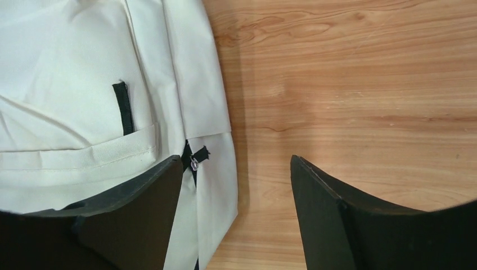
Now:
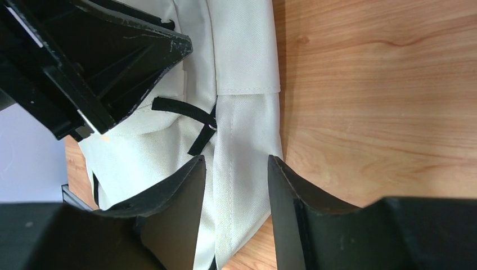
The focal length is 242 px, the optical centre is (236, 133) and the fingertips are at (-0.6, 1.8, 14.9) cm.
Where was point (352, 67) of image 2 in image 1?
[255, 139]
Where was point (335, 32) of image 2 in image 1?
[244, 119]
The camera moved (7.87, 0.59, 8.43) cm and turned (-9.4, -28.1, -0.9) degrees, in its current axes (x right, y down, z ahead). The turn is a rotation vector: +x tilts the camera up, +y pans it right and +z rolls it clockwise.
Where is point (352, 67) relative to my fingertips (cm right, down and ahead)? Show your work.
Same point in image 1: (255, 139)
Lens distortion: small
With the camera's turn undone = (255, 139) rotated by (9.4, 28.1, 0.9) degrees = (392, 97)
Disparity in x = 392 - 352 = 40 px
Pixels from centre = 392 - 236 = 156 px
Depth = (focal length · move right - pixels from centre · move ahead) / disparity = (242 · 7.87 - 156 · 8.43) / 40 = (1904.54 - 1315.08) / 40 = 589.46 / 40 = 14.7 cm
Right of the camera = (x - centre x) · depth / focal length = (352 - 236) · 14.7 / 242 = 7.0 cm
Down from the camera = (y - centre y) · depth / focal length = (67 - 133) · 14.7 / 242 = -4.0 cm
From the fingertips = (right, down, depth) - fingertips = (7.0, -4.0, 14.7) - (-0.6, 1.8, 14.9) = (7.6, -5.8, -0.2) cm
Is that point where the fingertips would close? no
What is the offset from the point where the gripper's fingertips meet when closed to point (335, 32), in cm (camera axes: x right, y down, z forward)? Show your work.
Same point in image 1: (244, 119)
Lens distortion: small
With the camera's turn undone = (244, 119) rotated by (9.4, 28.1, 0.9) degrees = (379, 73)
Disparity in x = 379 - 335 = 44 px
Pixels from centre = 379 - 236 = 143 px
Depth = (focal length · move right - pixels from centre · move ahead) / disparity = (242 · 7.87 - 143 · 8.43) / 44 = (1904.54 - 1205.49) / 44 = 699.05 / 44 = 15.9 cm
Right of the camera = (x - centre x) · depth / focal length = (335 - 236) · 15.9 / 242 = 6.5 cm
Down from the camera = (y - centre y) · depth / focal length = (32 - 133) · 15.9 / 242 = -6.6 cm
From the fingertips = (right, down, depth) - fingertips = (6.5, -6.6, 15.9) - (-0.6, 1.8, 14.9) = (7.1, -8.4, 1.0) cm
Is that point where the fingertips would close? no
